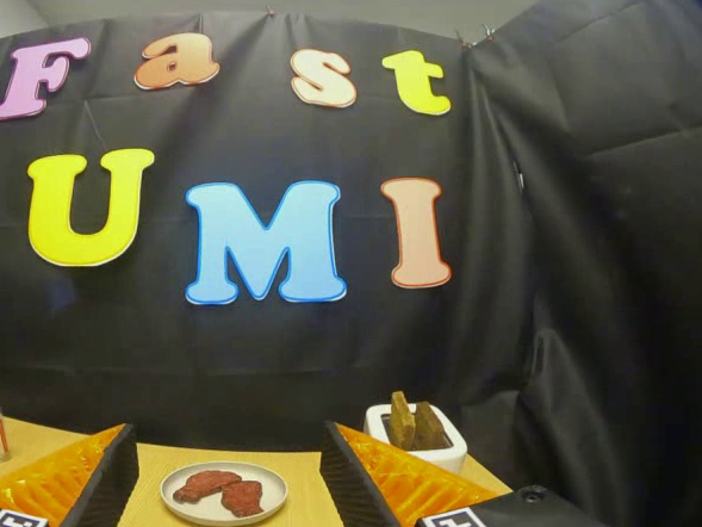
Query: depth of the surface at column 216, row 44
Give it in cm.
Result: 86.1 centimetres or so.
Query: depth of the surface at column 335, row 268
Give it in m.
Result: Approximately 0.850 metres.
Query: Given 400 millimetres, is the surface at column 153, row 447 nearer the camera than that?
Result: No
